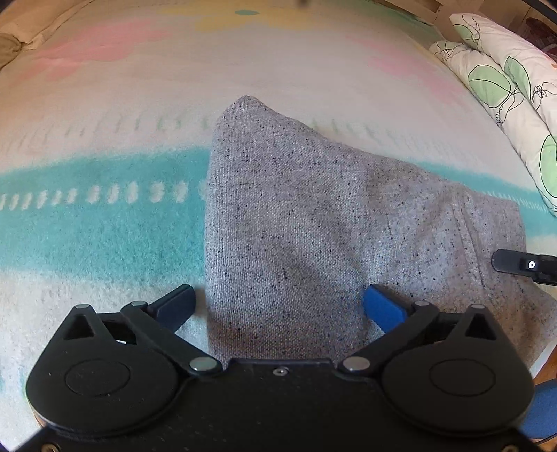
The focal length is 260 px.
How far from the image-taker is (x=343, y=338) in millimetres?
125

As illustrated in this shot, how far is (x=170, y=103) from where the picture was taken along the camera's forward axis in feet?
0.71

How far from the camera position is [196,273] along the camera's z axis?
0.15m

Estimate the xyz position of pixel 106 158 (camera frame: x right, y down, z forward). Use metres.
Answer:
(-0.145, -0.059, 0.172)

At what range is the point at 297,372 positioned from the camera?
0.06 m

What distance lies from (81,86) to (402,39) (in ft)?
2.71

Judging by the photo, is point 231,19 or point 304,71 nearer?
point 304,71

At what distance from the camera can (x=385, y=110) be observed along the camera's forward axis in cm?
30.0

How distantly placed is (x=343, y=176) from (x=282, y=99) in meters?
0.16

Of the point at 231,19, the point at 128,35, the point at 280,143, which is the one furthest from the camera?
the point at 231,19

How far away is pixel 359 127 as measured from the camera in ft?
0.86

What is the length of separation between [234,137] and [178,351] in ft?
0.42

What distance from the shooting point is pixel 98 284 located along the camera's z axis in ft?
0.43

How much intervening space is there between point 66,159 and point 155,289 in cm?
15.1

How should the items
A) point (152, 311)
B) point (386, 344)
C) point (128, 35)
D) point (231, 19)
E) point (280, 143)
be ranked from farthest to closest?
point (231, 19)
point (128, 35)
point (280, 143)
point (152, 311)
point (386, 344)

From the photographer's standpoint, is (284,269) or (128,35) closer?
(284,269)

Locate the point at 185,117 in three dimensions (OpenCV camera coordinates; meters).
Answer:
(-0.090, -0.104, 0.212)

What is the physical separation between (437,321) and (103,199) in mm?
210

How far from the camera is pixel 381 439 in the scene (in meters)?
0.04

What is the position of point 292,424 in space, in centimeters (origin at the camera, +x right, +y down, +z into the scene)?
(0.2, 3.9, 4.2)

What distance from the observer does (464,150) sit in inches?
12.52

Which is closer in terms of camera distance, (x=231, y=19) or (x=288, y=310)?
(x=288, y=310)

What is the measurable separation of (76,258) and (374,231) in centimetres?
18.8
